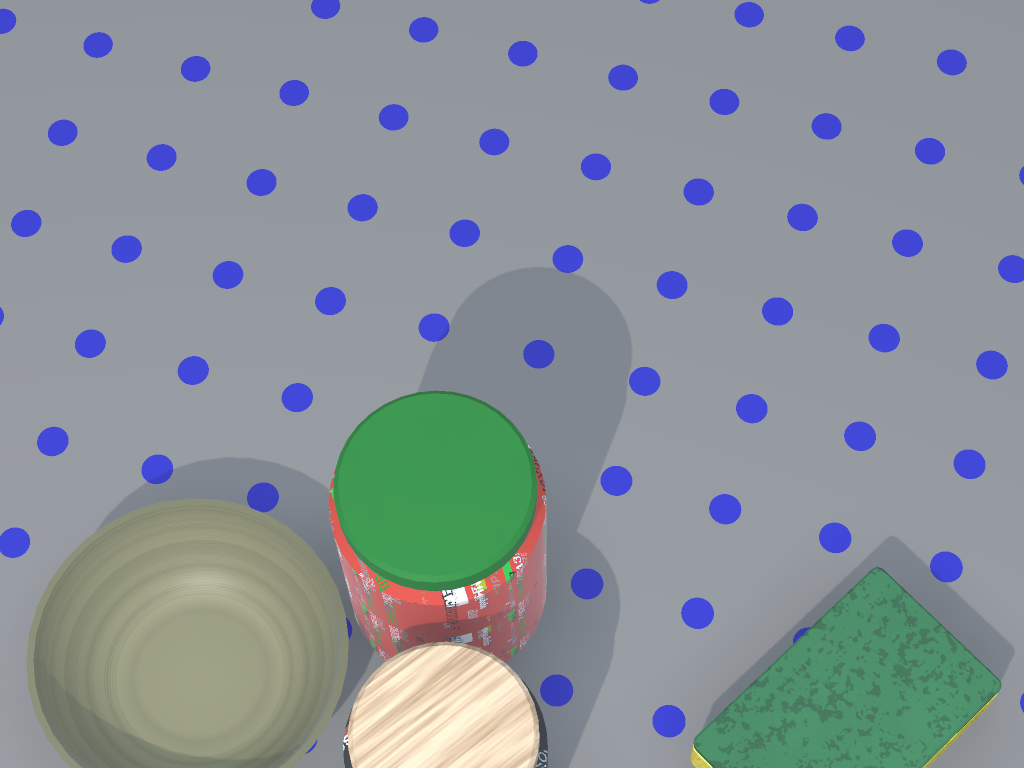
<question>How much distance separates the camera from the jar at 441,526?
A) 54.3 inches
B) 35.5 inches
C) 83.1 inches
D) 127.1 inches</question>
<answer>B</answer>
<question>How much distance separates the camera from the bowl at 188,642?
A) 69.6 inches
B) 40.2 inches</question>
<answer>B</answer>
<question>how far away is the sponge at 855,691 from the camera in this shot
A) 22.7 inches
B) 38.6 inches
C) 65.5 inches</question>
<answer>B</answer>
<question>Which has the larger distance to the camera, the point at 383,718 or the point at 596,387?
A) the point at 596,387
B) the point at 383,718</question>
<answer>A</answer>
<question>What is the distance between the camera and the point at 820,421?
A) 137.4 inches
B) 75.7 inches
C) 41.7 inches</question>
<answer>C</answer>
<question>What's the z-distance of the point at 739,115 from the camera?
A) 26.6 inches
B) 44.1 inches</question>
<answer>B</answer>
